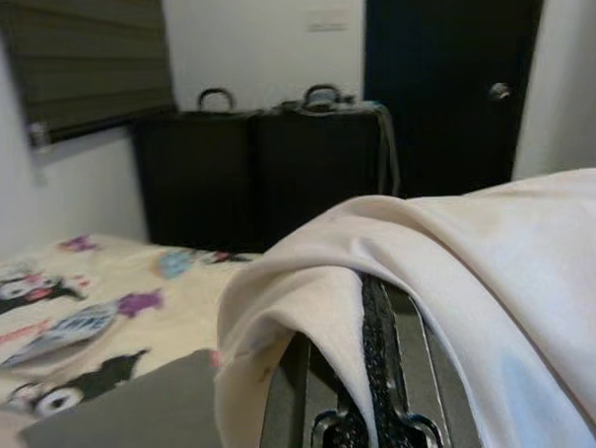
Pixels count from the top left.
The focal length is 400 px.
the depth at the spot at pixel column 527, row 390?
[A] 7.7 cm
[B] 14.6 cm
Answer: A
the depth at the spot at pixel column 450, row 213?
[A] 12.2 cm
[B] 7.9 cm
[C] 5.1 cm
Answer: A
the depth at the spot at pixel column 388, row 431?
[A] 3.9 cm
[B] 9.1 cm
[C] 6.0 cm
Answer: C
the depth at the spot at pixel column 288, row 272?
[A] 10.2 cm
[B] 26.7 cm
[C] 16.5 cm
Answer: A
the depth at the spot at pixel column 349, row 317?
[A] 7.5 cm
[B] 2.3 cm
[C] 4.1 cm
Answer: A
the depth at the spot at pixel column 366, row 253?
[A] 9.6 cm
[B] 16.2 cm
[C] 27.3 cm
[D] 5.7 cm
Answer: A
